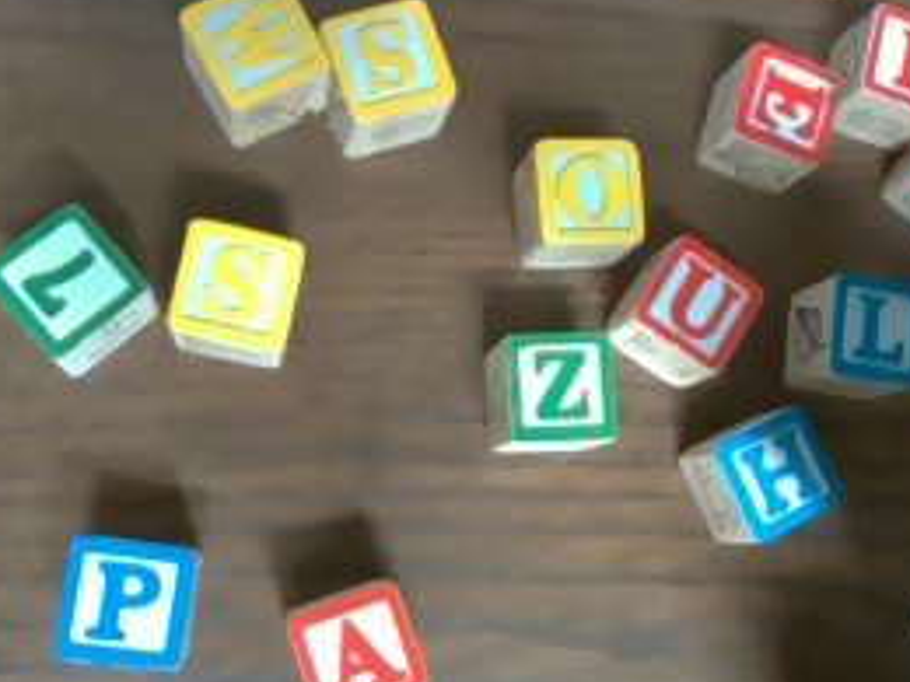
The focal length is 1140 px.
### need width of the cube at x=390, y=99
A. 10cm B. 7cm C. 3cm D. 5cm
C

